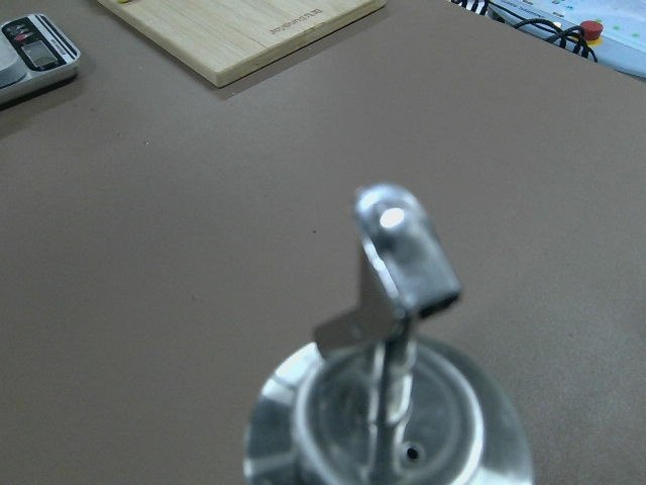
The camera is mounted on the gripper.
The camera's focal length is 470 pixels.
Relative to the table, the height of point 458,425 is 5.8 cm.
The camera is 25.7 cm above the table.
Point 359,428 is 7.0 cm above the table.
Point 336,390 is 7.4 cm above the table.
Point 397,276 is 14.6 cm above the table.
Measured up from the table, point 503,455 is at 2.4 cm.
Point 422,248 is 14.8 cm above the table.
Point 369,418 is 7.1 cm above the table.
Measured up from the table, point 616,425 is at 0.0 cm.
